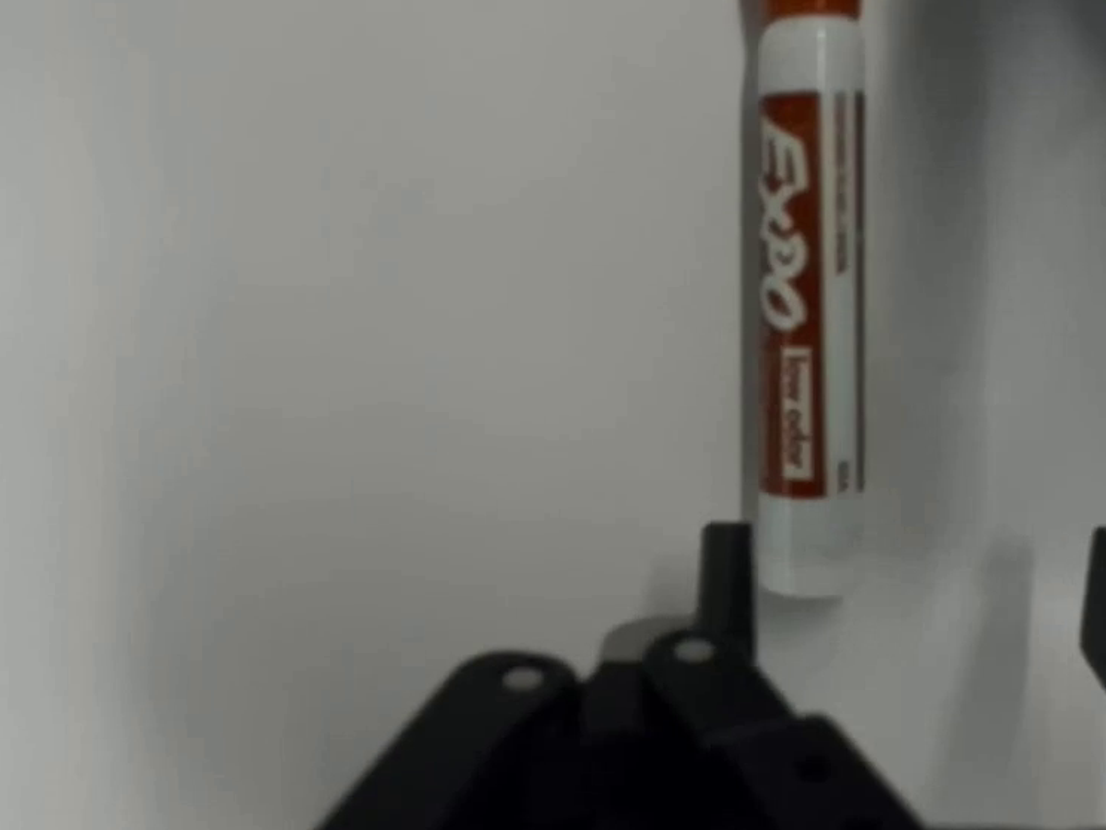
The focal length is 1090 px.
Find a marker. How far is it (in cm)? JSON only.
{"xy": [812, 67], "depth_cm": 16.8}
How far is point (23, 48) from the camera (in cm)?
19.3
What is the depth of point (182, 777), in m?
0.221
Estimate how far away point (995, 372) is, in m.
0.192
